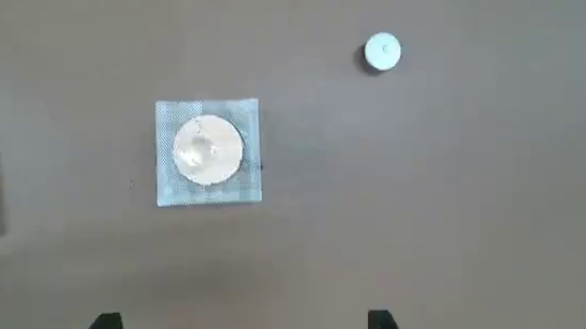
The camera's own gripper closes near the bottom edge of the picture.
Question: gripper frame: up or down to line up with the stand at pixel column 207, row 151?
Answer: Up

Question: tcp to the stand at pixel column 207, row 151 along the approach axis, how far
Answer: 34.9 centimetres

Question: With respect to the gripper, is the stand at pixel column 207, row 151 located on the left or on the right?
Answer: Left

